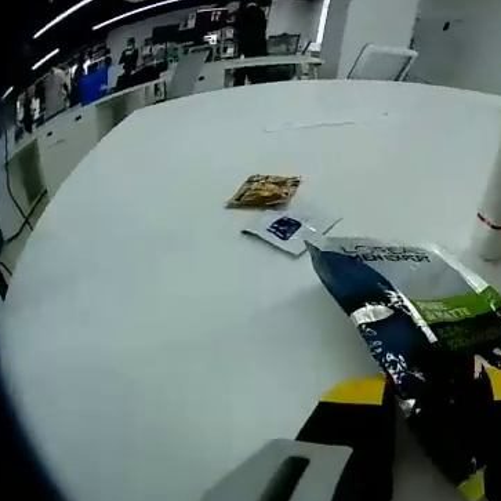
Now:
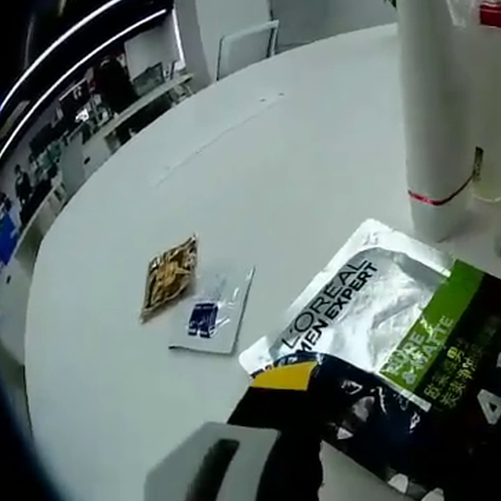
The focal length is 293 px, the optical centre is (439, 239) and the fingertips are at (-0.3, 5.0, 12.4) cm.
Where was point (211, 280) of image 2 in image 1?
[304, 209]
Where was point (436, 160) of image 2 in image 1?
out of view
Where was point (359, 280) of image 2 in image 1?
[416, 258]
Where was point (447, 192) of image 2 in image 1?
out of view
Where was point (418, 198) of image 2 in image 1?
[483, 219]
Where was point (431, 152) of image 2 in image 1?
out of view
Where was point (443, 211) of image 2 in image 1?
[496, 237]
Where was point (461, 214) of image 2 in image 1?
out of view
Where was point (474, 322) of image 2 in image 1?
[485, 318]
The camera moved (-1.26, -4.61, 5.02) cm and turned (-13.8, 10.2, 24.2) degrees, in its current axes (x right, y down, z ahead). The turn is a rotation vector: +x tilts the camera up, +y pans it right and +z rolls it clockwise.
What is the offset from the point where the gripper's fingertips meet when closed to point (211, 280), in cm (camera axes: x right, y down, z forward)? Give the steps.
In image 1: (304, 209)
Lens distortion: too large to triangulate
Depth by eye ≈ 15.4 cm
Right of the camera ≈ -15.6 cm
Down from the camera ≈ 2.8 cm
Offset = (right, down, depth) - fingertips = (-15.6, 2.8, 15.4) - (-0.3, 5.0, 12.4) = (-15.3, -2.2, 3.0) cm
Between the fingers? no
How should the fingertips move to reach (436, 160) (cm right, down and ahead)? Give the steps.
In image 1: out of view, so can't triangulate
Depth by eye ≈ 13.8 cm
Right of the camera = (x - centre x) · depth / focal length = (436 - 439) · 13.8 / 293 = -0.1 cm
Down from the camera = (y - centre y) · depth / focal length = (160 - 239) · 13.8 / 293 = -3.7 cm
Offset = (right, down, depth) - fingertips = (-0.1, -3.7, 13.8) - (-0.3, 5.0, 12.4) = (0.2, -8.7, 1.4) cm
Between the fingers? no
